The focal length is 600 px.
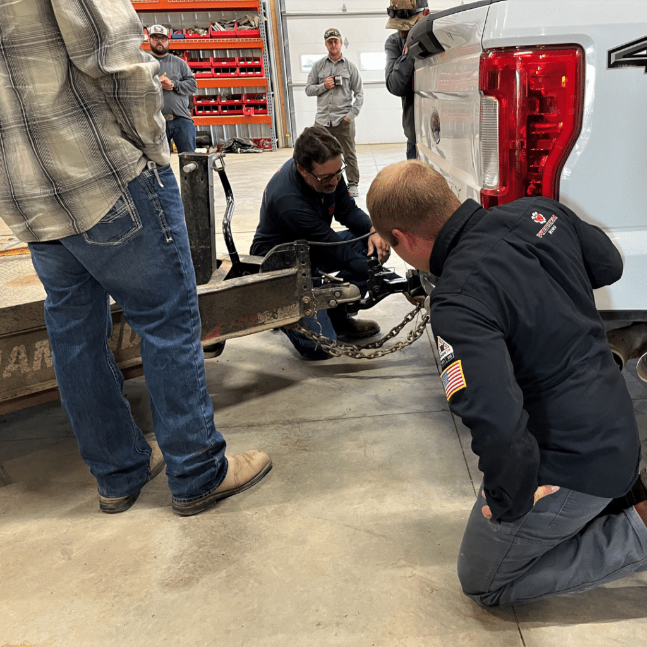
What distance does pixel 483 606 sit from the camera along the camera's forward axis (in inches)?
64.6

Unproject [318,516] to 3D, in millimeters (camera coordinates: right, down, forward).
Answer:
(-16, 663, 2076)

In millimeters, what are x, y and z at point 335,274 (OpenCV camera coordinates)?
(78, -329, 4059)

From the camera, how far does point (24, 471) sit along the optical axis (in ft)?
8.13

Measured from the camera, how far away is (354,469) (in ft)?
7.64

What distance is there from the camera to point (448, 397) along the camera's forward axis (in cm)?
129

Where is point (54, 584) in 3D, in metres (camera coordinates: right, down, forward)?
(-0.83, 0.80, 1.86)

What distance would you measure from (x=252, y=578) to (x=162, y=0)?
46.5 feet

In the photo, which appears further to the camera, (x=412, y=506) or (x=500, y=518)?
(x=412, y=506)

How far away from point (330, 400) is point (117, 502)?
1.10 metres

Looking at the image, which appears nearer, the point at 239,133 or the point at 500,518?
the point at 500,518

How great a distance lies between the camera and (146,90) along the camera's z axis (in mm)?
1662

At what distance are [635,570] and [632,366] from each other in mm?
1686

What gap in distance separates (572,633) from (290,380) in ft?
6.13

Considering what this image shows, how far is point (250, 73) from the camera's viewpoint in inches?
531

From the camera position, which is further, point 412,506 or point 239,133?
point 239,133

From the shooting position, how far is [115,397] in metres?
2.08

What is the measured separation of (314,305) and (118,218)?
1.24 m

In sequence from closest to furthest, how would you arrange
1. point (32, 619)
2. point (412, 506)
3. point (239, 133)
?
point (32, 619)
point (412, 506)
point (239, 133)

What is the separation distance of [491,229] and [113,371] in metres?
1.36

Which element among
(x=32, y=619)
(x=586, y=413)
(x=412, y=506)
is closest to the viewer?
(x=586, y=413)

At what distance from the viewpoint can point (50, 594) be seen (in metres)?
1.82

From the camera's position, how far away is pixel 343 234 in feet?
11.6
